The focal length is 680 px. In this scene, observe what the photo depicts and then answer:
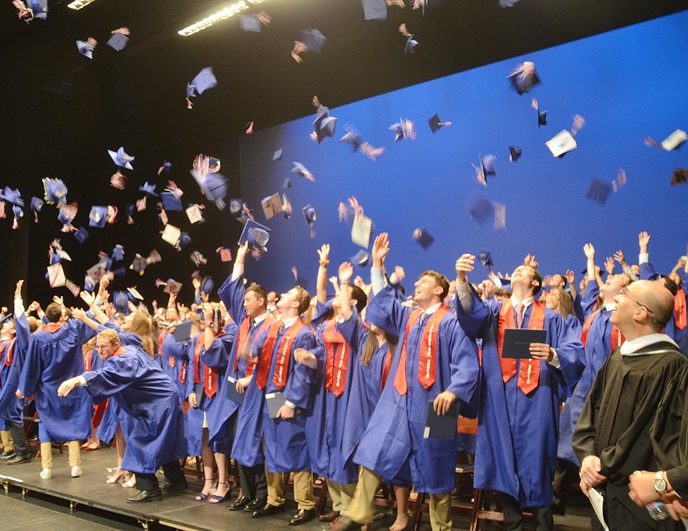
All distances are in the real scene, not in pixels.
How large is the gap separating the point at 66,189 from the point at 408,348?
9951 mm

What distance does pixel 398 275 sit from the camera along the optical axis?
6.32m

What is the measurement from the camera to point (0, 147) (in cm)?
1312

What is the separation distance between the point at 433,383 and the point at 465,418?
48 cm

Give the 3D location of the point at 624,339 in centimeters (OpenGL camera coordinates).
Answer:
(184, -49, -444)

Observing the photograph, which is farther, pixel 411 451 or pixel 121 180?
pixel 121 180

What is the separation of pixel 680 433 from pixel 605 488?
41 cm

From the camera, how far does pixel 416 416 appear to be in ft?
13.9

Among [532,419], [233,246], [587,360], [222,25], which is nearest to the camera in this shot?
[532,419]

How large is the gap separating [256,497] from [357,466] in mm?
1055

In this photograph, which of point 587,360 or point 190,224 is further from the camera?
point 190,224

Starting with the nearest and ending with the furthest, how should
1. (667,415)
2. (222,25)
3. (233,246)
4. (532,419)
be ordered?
(667,415) → (532,419) → (222,25) → (233,246)

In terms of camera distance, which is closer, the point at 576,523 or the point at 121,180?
the point at 576,523

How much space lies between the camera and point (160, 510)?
5.36m

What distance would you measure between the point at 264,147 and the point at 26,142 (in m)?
5.03

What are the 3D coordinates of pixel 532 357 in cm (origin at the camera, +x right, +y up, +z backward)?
(110, -54, -396)

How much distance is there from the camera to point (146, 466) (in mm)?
5730

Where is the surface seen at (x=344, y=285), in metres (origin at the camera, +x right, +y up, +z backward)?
(0.01, -0.14, -4.78)

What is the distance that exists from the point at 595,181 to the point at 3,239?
1131 centimetres

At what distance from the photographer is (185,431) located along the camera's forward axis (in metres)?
6.16

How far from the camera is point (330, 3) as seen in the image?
8766 millimetres

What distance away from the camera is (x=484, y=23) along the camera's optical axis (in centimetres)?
832

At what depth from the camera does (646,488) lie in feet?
7.42
